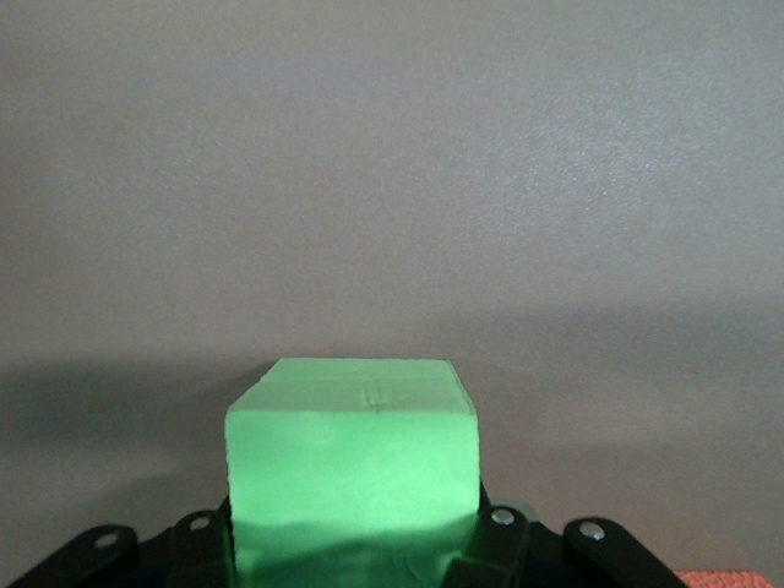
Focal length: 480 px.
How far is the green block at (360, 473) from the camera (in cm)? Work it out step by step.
True size: about 5.6 cm
Edges: (229, 473), (478, 473)
Size in the image = 478 - 229 = 249 px
Depth = focal length * true size / size in the image = 480 * 5.6 / 249 = 10.8 cm
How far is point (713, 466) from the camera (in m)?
0.189
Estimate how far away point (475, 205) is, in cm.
17.9
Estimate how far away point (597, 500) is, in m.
0.188
